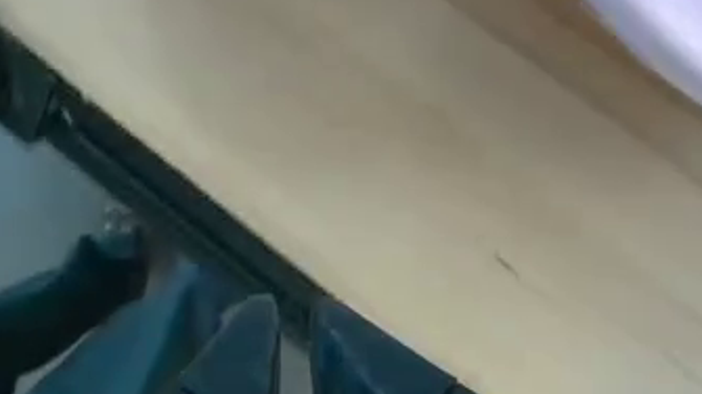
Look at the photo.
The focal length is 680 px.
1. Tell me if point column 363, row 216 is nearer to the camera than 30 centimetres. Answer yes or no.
yes
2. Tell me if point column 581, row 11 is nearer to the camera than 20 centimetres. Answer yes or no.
yes
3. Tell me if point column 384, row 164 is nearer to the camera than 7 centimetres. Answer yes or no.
no
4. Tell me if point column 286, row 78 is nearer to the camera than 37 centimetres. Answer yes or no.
yes
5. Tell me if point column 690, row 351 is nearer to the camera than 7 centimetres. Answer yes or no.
no
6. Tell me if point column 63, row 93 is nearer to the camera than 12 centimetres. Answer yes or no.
no
